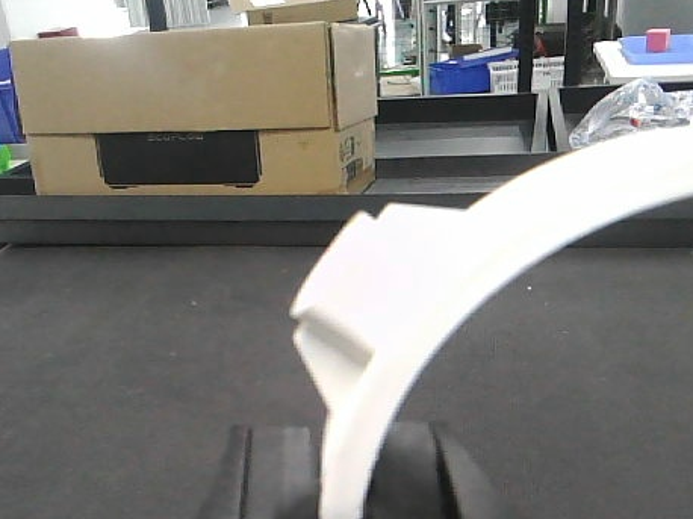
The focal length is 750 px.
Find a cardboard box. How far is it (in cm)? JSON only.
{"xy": [256, 111], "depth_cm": 99.6}
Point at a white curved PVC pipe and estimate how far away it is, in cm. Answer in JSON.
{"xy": [407, 271], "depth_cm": 9.5}
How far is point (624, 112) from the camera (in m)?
1.597
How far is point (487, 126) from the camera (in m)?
1.806
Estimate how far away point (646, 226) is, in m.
0.924
